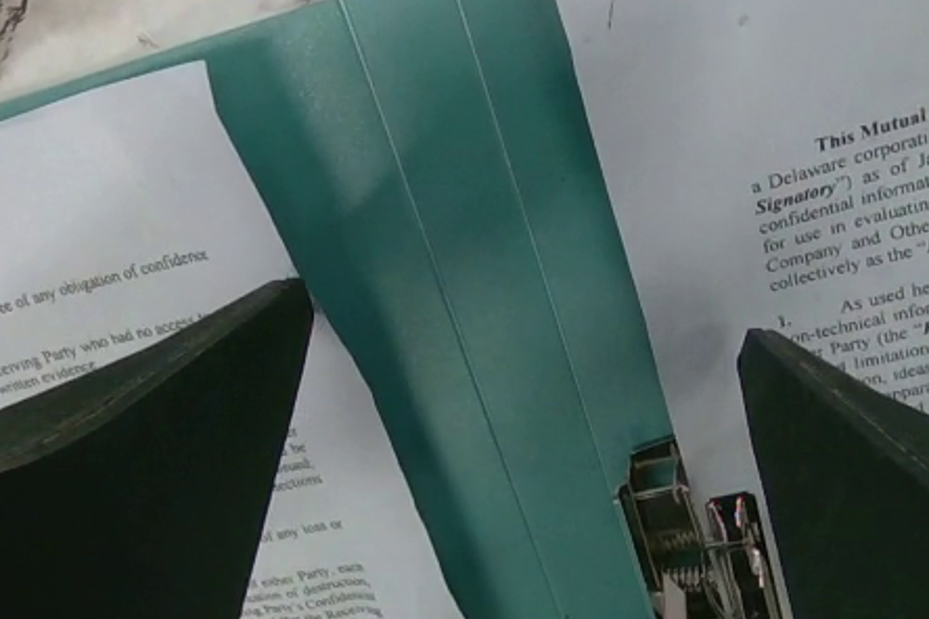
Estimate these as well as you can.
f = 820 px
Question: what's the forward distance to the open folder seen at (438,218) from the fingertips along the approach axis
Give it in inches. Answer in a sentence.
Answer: For the fingertips to be even with the open folder seen at (438,218), the arm must advance 1.1 in.

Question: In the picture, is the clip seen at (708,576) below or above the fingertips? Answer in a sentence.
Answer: The clip seen at (708,576) appears below the fingertips in the picture.

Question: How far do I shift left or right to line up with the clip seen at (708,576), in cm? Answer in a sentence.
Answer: The side offset from the fingertips to the clip seen at (708,576) works out to 4.3 cm right.

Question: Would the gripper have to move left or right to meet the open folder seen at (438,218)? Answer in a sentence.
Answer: With respect to the fingers, the open folder seen at (438,218) is located on the left.

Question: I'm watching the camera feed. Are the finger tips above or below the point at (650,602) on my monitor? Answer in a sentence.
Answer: The finger tips appear above the point at (650,602) in the shot.

